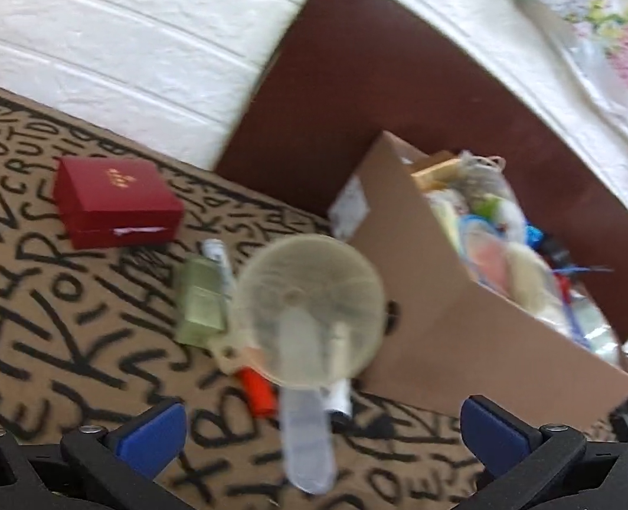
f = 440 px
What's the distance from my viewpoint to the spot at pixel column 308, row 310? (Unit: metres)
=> Approximately 0.257 meters
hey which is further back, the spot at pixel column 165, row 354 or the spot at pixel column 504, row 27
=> The spot at pixel column 504, row 27
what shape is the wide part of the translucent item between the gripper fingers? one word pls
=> Round
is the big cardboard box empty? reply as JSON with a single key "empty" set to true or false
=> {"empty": false}
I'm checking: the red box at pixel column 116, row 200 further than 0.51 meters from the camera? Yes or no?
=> No
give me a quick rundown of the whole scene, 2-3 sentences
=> A gripper with blue pads is over a tan surface printed with black lettering, with a round translucent item and some small objects including a green block and something red in front of it. A small dark red box sits on the left and an open cardboard box full of assorted items is on the right. Behind them are a white brick-patterned wall and a dark reddish-brown panel.
